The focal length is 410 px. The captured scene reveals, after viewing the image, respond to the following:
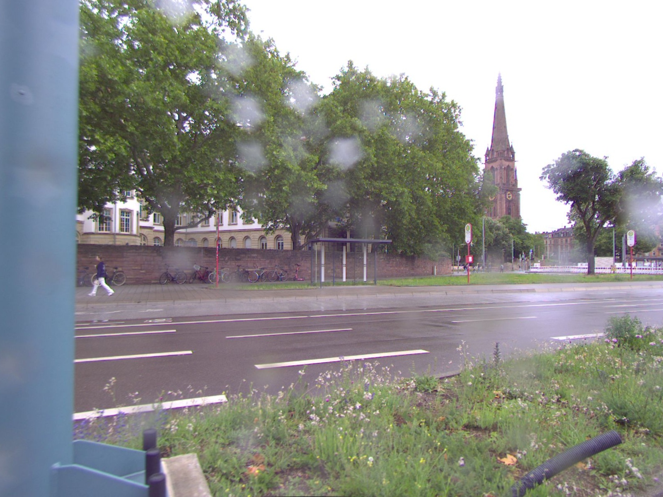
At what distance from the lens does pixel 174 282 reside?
74.5ft

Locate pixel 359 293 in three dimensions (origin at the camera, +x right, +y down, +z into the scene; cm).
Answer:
(127, 203, 1895)

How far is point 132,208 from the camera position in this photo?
49.8m

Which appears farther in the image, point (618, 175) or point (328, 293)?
point (618, 175)

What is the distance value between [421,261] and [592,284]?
80.1 ft

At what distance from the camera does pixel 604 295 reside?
19.4m

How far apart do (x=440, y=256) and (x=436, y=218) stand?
8.20 m

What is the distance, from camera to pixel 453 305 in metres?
15.1

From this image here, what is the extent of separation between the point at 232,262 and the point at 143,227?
34.3m

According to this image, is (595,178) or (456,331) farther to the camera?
(595,178)

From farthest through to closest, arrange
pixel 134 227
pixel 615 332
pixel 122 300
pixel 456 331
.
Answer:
1. pixel 134 227
2. pixel 122 300
3. pixel 456 331
4. pixel 615 332

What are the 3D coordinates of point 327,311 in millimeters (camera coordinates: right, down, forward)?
(-154, 1928, 12985)

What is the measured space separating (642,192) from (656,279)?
8476 millimetres

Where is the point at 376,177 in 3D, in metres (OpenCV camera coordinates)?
(3.34, -5.16, 31.28)

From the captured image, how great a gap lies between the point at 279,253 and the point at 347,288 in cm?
1149

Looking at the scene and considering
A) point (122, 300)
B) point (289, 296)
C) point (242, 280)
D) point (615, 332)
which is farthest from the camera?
point (242, 280)

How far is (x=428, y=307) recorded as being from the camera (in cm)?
1458

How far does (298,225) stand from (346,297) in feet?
56.4

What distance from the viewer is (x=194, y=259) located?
25312mm

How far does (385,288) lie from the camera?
1960 centimetres

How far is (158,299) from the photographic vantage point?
15371 millimetres

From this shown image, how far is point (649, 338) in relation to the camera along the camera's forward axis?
669cm

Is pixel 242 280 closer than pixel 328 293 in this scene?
No
